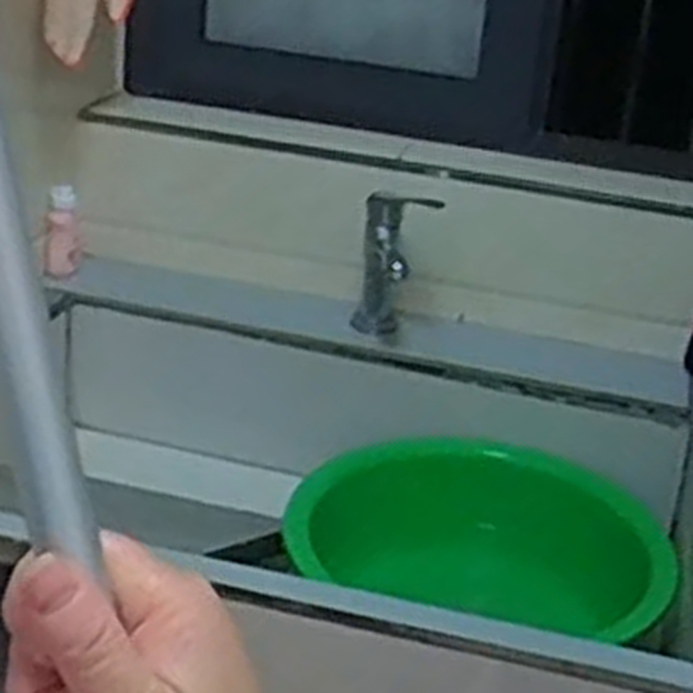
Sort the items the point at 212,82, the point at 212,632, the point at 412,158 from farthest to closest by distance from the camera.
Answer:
1. the point at 212,82
2. the point at 412,158
3. the point at 212,632

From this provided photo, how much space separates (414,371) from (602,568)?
0.29m

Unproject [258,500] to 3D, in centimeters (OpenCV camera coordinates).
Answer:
(-10.6, 18.5, 150.8)

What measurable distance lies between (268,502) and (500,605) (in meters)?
0.32

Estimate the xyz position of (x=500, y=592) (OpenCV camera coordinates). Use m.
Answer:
(0.166, 0.262, 1.339)

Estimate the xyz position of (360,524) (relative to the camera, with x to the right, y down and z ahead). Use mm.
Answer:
(15, 191, 1348)

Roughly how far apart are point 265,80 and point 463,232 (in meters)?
0.39

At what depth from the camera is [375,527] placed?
134.6 centimetres

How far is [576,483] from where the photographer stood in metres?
1.29

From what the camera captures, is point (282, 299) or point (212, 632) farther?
point (282, 299)

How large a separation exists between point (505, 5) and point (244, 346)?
19.87 inches

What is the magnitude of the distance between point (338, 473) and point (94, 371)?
0.35 meters

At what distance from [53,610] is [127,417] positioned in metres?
1.19

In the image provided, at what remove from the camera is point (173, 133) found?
148.8cm

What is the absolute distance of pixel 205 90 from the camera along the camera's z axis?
164.4 centimetres

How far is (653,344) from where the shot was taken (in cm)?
140.0

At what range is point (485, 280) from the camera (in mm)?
1431

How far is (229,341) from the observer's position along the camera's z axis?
57.13 inches

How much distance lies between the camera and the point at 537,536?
1315 millimetres

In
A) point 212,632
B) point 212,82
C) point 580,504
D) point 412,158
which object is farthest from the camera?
point 212,82

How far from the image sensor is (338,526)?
53.30 inches

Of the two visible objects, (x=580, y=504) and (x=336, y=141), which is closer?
(x=580, y=504)
